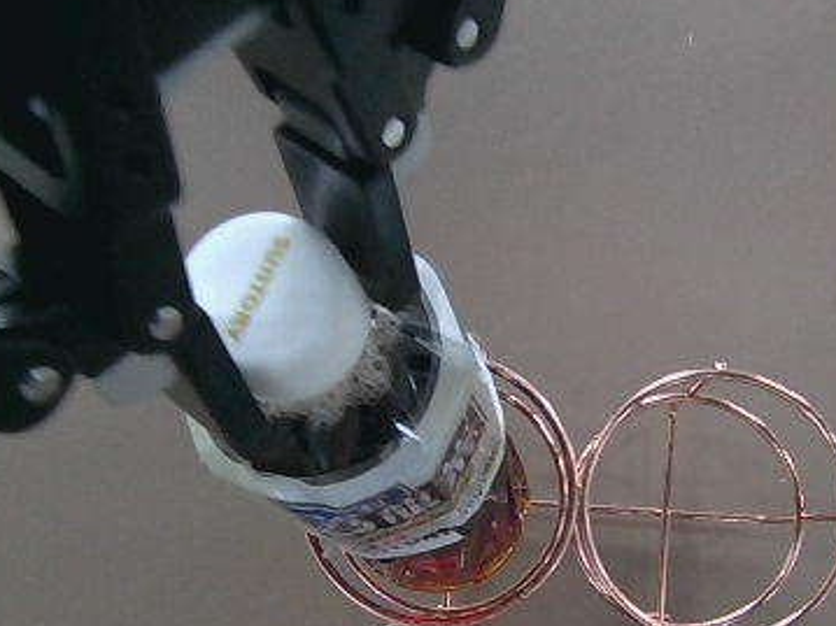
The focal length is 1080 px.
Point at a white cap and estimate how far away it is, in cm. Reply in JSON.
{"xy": [278, 289], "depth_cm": 20.4}
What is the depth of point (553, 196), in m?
0.476
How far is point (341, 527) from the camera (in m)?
0.256
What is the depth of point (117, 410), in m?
0.454
